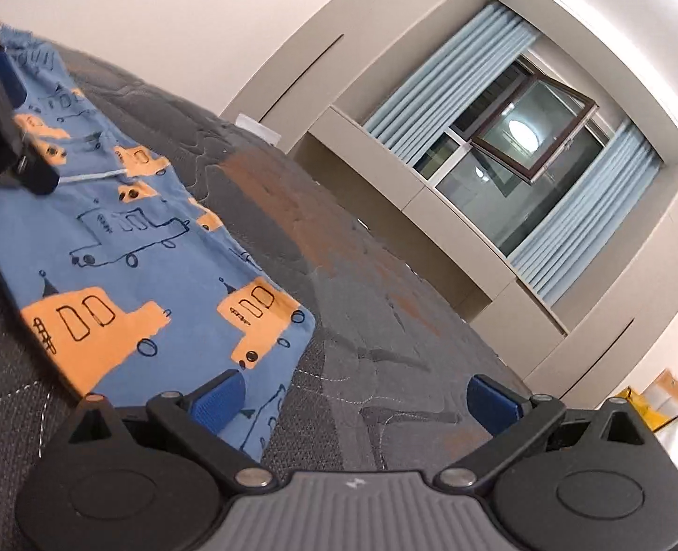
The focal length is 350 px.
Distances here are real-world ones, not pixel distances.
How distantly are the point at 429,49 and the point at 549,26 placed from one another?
0.902 m

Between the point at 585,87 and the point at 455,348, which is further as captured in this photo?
the point at 585,87

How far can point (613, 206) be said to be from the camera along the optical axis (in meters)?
1.828

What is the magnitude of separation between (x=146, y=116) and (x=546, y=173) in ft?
9.186

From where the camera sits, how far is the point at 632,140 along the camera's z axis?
1.725 m

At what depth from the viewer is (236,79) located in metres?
1.726

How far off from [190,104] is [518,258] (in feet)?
6.580

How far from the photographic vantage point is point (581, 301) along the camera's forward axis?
5.616 feet

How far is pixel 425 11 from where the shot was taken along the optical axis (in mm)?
1553

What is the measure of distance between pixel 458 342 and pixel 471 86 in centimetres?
196.3

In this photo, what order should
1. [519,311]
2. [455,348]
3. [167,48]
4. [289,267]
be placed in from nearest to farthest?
[289,267], [455,348], [167,48], [519,311]

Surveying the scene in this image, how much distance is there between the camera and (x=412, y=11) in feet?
5.147

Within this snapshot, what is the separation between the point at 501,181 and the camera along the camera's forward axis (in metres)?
2.406

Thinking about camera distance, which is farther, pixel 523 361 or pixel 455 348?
pixel 523 361

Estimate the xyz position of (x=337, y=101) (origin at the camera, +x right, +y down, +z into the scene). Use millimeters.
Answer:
(-20, -963, 1759)

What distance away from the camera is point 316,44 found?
170.0cm

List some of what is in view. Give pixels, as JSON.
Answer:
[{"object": "open window", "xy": [531, 126]}]

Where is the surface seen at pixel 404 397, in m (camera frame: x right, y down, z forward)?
(0.057, 0.107, 0.289)
